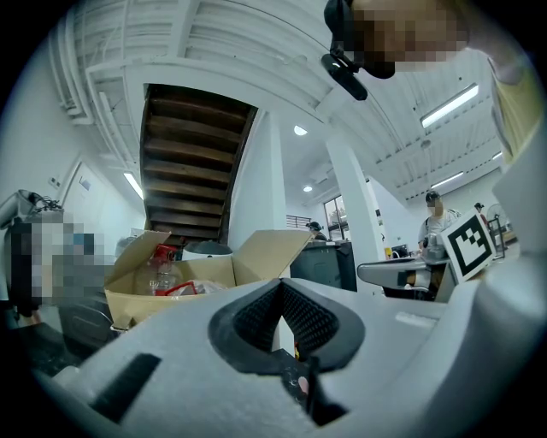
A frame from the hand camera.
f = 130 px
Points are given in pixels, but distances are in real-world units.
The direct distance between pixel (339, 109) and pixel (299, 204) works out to 6.24 m.
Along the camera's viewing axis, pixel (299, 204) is 7.44 m out.
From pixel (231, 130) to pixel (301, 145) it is 3.42 m.
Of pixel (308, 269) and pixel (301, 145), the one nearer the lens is pixel (308, 269).
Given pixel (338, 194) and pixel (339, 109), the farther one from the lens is pixel (338, 194).
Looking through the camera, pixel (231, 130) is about 1.35 m away.
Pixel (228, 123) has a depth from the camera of 1.26 m.
